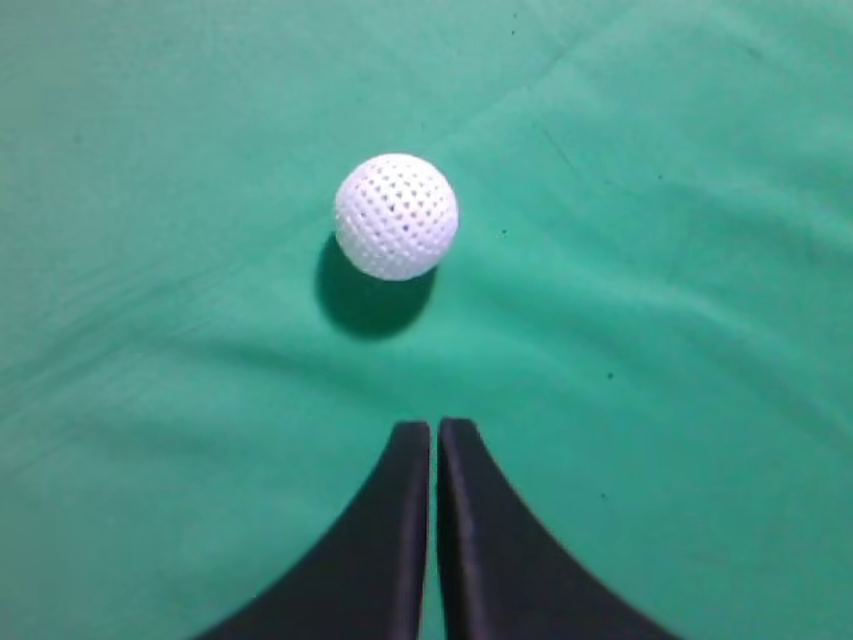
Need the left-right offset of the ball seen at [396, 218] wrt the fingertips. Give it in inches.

0.5 inches left.

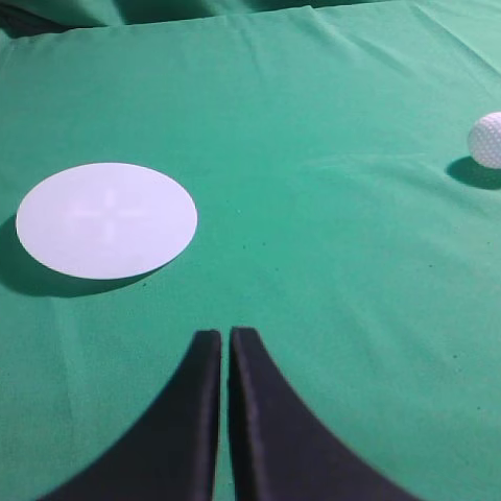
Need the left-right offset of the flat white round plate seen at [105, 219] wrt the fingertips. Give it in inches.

3.1 inches left.

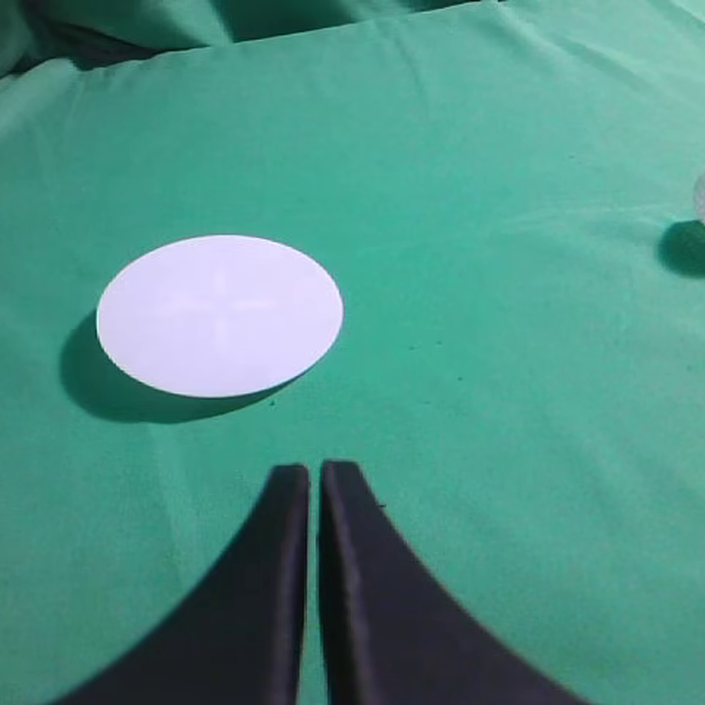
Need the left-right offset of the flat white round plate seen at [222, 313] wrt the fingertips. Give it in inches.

1.7 inches left.

